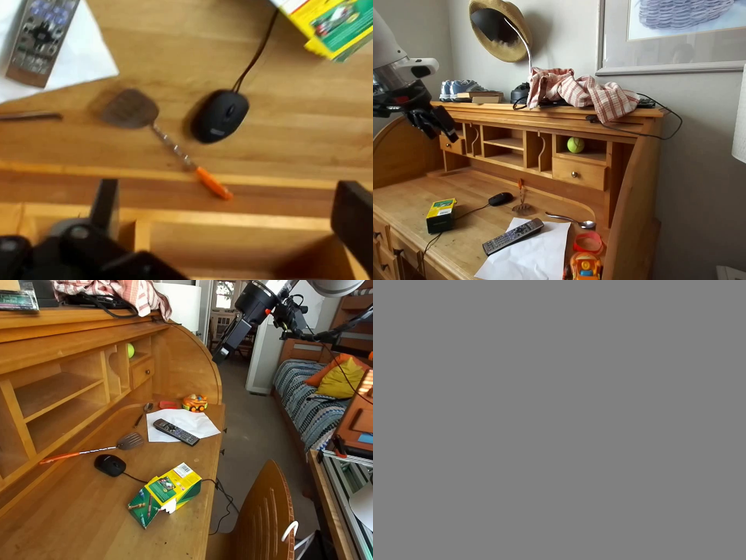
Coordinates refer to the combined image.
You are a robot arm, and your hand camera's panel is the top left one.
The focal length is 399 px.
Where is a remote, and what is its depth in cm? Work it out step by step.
Location: (43, 34)
Edges: (21, 3), (71, 22)
Size in pixels = sqrt((71 - 21)**2 + (22 - 3)**2) = 53 px
Real size ~ 5.4 cm
Depth = focal length * real size / size in pixels = 399 * 5.4 / 53 = 40.7 cm
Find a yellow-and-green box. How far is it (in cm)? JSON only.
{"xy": [334, 6], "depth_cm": 39.2}
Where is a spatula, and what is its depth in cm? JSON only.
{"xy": [174, 146], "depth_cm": 62.0}
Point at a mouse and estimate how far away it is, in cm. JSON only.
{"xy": [221, 116], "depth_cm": 54.7}
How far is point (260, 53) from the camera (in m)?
0.48
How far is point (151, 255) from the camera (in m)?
0.10
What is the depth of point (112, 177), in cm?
67.3
